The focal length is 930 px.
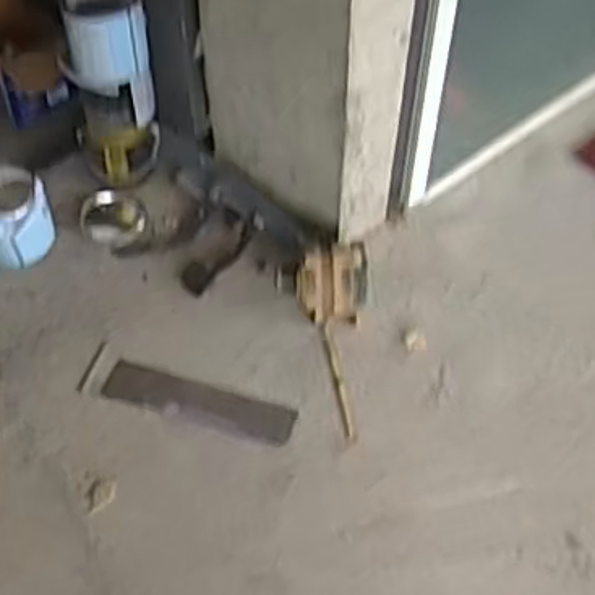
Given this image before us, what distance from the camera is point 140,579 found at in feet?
5.322

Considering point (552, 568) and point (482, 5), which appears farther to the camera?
point (482, 5)

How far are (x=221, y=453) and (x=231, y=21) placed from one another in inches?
32.48

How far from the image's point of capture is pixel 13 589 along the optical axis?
1605 millimetres

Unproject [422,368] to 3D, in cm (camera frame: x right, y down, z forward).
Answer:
(25.2, 14.1, 189.8)

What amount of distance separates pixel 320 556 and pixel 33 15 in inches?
60.47

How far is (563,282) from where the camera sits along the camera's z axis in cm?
204.1

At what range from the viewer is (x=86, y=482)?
171.8cm

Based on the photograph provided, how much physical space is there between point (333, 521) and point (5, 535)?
0.575 m

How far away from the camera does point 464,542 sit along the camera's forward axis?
5.542ft

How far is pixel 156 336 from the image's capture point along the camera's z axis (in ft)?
6.201

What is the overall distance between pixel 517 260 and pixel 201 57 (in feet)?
2.700

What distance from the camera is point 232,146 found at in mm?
2086

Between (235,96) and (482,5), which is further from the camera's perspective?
(482,5)

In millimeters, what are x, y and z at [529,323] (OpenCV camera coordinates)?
(493, 52, 1988)

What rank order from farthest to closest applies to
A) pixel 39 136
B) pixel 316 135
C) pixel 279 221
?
1. pixel 39 136
2. pixel 279 221
3. pixel 316 135

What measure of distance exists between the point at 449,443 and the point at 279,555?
397mm

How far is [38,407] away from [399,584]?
0.744m

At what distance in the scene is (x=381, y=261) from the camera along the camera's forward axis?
2.048 metres

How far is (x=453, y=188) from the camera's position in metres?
2.205

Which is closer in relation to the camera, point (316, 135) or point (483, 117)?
point (316, 135)

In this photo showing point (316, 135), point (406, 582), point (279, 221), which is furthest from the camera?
point (279, 221)

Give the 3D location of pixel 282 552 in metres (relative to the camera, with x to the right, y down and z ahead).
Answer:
(-0.025, 0.437, 1.653)
